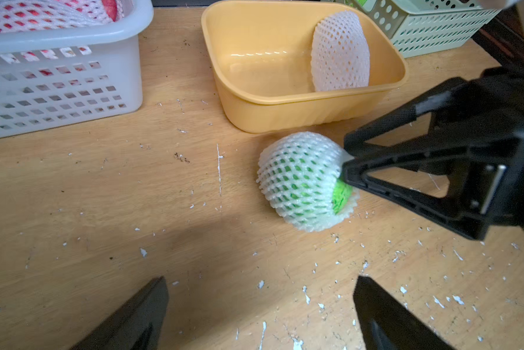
[INFO] the yellow tub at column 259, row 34 in-plane TCP correction (mm; count left and down as positive): [-3, -128]
[INFO] the white basket at column 26, row 95 offset from gripper (L/R) (mm; count left as positive): +182
[INFO] gripper-frame up/down to the white basket at column 26, row 95 (mm; positive means down): -71
[INFO] camera range to the white basket at column 26, row 95 (mm): 155
[INFO] lens-to-yellow tub distance (mm): 276
